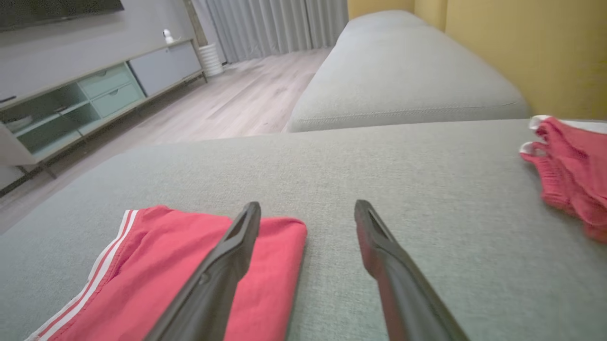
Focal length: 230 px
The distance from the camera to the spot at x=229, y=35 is 3.51 m.
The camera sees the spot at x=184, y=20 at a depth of 2.80 m.
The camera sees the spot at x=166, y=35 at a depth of 2.47 m.
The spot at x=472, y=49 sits 0.83 m from the camera.
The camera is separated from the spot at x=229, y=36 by 3.52 m.
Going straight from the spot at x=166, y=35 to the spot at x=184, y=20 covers 0.53 m.
